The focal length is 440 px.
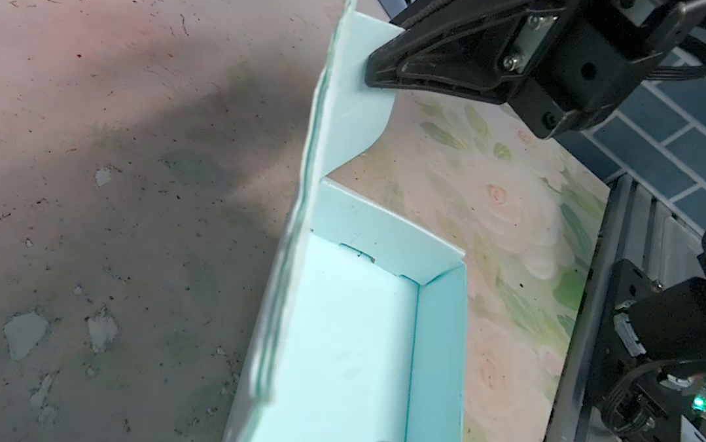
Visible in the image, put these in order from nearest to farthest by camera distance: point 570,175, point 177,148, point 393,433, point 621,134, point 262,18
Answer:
1. point 393,433
2. point 177,148
3. point 262,18
4. point 570,175
5. point 621,134

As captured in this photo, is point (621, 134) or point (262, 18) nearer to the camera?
point (262, 18)

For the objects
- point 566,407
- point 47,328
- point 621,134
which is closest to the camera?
point 47,328

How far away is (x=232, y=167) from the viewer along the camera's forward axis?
31.1 centimetres

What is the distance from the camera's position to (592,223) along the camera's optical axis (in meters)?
0.58

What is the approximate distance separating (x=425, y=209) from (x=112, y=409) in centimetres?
29.8

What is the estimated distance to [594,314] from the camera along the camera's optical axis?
46.3 cm

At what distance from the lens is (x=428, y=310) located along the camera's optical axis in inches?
12.53

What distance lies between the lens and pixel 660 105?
0.66 meters

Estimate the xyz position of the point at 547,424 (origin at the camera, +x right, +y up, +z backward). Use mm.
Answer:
(130, -133, -358)

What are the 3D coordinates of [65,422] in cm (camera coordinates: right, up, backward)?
(-12.7, -8.5, -17.3)

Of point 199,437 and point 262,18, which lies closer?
point 199,437

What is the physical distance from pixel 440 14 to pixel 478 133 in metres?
0.38

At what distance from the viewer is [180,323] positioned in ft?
0.75

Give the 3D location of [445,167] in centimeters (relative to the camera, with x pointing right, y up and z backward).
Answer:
(8.5, 4.8, -47.4)

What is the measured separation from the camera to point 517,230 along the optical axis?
0.48 meters

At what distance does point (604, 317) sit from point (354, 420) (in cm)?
29.5

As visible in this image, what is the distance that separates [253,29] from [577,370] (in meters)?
0.40

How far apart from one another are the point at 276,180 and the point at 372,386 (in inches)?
5.79

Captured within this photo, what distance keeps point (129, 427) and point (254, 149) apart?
0.20 m

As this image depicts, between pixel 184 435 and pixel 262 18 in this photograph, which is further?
pixel 262 18

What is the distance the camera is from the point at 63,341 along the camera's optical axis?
18.8cm

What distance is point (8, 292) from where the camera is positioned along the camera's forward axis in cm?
18.3
